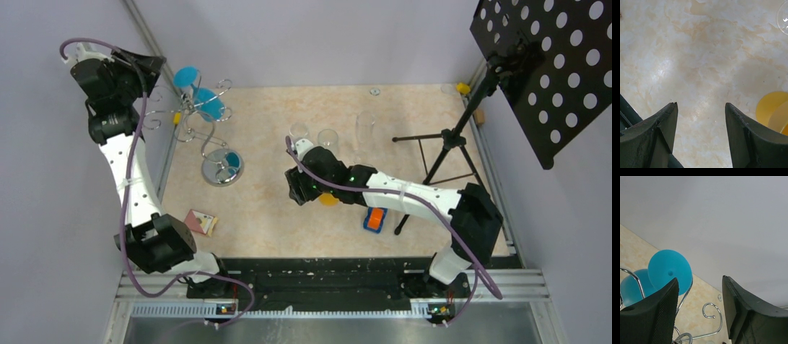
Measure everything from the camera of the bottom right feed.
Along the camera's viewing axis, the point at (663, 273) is 0.23 m out.
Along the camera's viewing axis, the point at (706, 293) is 0.83 m out.
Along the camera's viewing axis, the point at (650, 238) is 0.61 m out.
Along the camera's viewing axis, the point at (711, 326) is 0.77 m out.
